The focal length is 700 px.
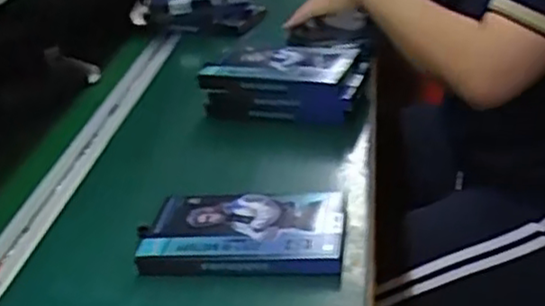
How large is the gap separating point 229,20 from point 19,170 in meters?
0.39

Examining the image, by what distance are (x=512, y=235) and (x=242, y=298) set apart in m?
0.49

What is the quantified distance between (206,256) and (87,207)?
16.5 cm

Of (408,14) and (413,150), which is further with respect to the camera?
(413,150)

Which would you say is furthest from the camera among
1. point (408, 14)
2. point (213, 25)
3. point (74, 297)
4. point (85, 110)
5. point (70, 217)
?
point (213, 25)

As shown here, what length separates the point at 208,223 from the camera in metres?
0.59

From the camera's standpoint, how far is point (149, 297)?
1.786 feet

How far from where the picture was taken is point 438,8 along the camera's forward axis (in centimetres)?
83.4

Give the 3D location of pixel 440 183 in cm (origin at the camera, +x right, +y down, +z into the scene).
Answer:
(26.9, 4.9, 113.0)

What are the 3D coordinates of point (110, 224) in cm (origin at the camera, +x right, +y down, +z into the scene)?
(-15.0, 6.6, 64.8)

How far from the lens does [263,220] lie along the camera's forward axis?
1.932 feet

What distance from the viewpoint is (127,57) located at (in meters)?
1.08

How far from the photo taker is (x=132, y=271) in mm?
569

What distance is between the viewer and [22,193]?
0.94 metres

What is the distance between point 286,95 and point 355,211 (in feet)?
0.67

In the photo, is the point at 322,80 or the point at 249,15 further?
the point at 249,15

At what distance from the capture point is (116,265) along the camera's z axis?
57.6 cm

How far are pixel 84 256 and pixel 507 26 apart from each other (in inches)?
19.08

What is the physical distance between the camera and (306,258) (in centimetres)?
54.1

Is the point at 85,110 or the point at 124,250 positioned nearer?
the point at 124,250

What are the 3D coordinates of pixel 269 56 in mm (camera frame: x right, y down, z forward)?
(-3, -114, 838)

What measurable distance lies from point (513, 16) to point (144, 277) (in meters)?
0.46

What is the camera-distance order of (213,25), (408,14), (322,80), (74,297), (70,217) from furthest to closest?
1. (213,25)
2. (408,14)
3. (322,80)
4. (70,217)
5. (74,297)
